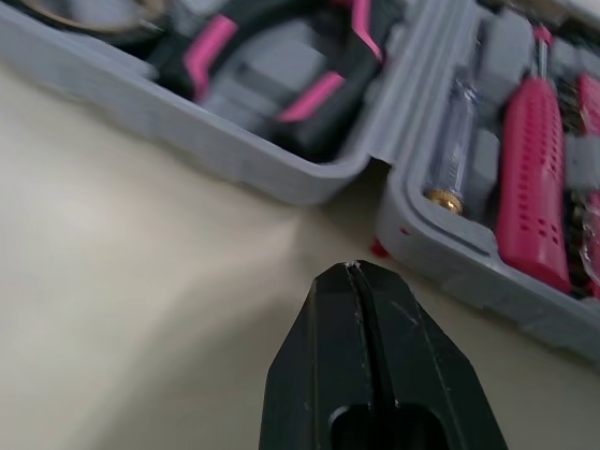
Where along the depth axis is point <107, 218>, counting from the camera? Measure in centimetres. 9.8cm.
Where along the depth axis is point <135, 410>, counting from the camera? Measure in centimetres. 8.1cm.
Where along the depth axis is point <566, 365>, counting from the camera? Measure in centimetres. 10.9cm.
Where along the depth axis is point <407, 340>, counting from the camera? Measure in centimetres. 6.3cm.
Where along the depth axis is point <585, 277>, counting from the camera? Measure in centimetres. 11.2cm.
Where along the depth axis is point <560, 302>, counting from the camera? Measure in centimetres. 10.1cm.
